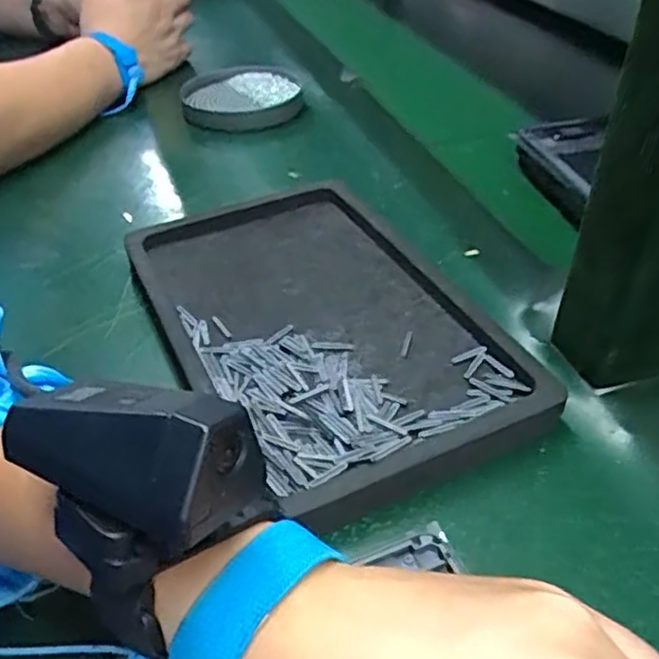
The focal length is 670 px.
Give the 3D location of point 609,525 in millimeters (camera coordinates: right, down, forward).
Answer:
(117, 82, 281)

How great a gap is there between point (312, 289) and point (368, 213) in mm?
84

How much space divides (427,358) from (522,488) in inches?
3.22

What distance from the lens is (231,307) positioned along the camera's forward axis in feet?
1.252

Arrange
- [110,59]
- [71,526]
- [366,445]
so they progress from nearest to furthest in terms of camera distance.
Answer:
[71,526] → [366,445] → [110,59]

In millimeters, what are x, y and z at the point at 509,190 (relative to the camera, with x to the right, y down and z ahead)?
(137, -106, 511)

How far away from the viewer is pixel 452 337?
1.166 ft

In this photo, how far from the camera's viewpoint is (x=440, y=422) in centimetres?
30.7

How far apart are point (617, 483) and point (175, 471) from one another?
0.705 feet

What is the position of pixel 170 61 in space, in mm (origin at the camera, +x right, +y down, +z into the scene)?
(-163, -275, 688)

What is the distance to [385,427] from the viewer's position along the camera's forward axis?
30.5cm

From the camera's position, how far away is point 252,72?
659mm

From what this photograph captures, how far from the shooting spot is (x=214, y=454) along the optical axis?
0.526ft

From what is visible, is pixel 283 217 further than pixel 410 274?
Yes

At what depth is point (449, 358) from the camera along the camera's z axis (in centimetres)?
34.3

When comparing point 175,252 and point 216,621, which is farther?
point 175,252

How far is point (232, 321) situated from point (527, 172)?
27.1 cm

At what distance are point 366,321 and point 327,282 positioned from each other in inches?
1.67

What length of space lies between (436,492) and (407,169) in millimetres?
290

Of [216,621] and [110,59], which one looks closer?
[216,621]

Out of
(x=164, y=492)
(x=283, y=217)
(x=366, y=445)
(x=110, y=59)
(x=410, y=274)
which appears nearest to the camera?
(x=164, y=492)

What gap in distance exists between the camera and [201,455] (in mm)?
158

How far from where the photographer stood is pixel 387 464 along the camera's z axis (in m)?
0.287
